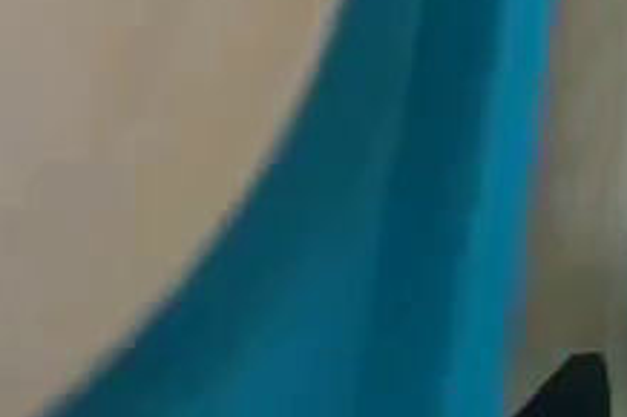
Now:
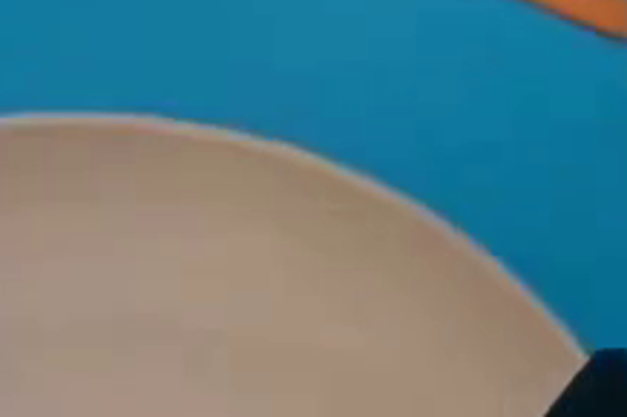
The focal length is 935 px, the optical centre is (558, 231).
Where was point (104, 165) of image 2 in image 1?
out of view
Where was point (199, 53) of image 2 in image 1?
out of view
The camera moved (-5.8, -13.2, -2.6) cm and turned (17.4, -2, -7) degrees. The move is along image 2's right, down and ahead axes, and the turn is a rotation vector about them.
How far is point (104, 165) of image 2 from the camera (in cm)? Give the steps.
In image 1: out of view, so can't triangulate
Depth by eye ~ 20.7 cm
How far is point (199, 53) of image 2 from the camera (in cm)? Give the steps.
In image 1: out of view, so can't triangulate
Depth by eye ~ 27.0 cm
